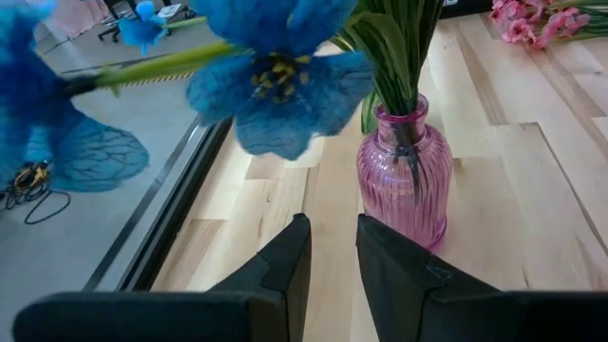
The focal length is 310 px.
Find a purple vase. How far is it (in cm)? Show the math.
Position in the image: (408, 208)
Opposite edges: (358, 171), (450, 171)
Apparent span = 450 − 358 = 92 px
Actual span ≈ 5.8 cm
Depth = focal length × actual span / apparent span = 310 × 5.8 / 92 = 19.5 cm
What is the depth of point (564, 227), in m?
0.228
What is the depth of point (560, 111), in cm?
30.7
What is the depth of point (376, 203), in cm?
20.5
